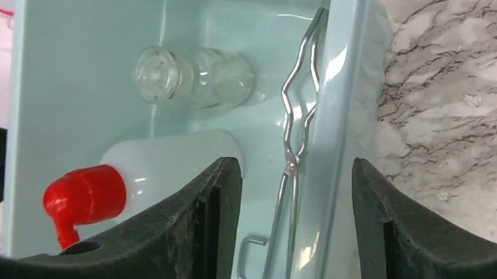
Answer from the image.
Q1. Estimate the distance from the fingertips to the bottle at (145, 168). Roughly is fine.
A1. Approximately 6 inches

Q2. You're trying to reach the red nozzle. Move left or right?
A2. Left

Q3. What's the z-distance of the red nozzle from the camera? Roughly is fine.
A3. Approximately 9 inches

